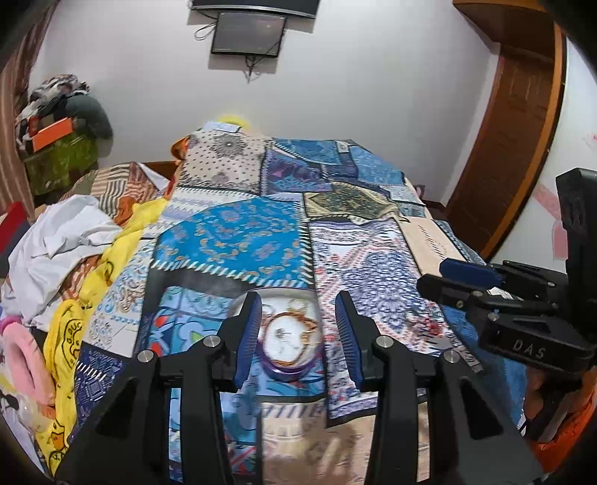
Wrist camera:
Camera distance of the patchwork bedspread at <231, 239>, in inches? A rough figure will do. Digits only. 13
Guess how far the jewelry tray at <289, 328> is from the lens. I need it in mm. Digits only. 220
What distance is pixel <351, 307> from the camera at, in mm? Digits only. 103
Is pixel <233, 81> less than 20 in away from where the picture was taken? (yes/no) no
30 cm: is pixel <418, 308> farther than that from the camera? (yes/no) no
